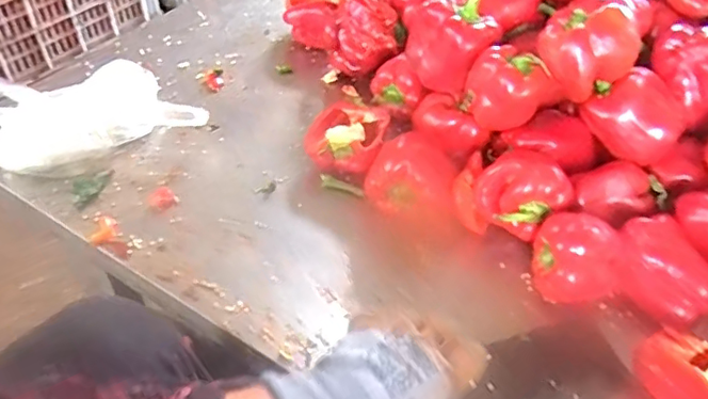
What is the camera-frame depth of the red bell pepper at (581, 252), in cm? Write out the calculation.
Opposite edges: (574, 212), (574, 303)
Physical size parallel to the image plane ≈ 8.5 cm
Size in the image = 303 − 212 = 91 px
Focal length ≈ 610 px
Distance from the camera = focal length × physical size ÷ size in the image = 610 × 8.5 ÷ 91 = 57.0 cm
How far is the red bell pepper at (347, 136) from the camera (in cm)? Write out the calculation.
Opposite edges: (304, 137), (383, 136)
Physical size parallel to the image plane ≈ 9.1 cm
Size in the image = √((383 − 304)² + (137 − 136)²) = 79 px
Distance from the camera = focal length × physical size ÷ size in the image = 610 × 9.1 ÷ 79 = 70.3 cm
